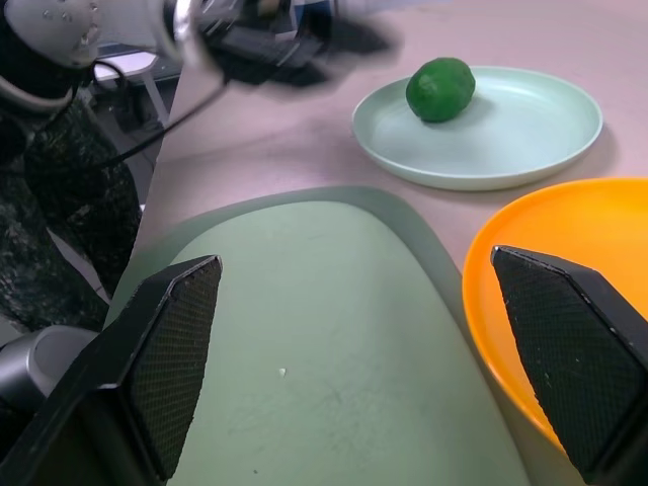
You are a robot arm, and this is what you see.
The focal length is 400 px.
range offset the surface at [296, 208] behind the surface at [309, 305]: 62 millimeters
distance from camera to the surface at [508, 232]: 224 millimeters
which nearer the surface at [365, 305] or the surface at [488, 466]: the surface at [488, 466]
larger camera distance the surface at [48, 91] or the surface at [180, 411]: the surface at [48, 91]
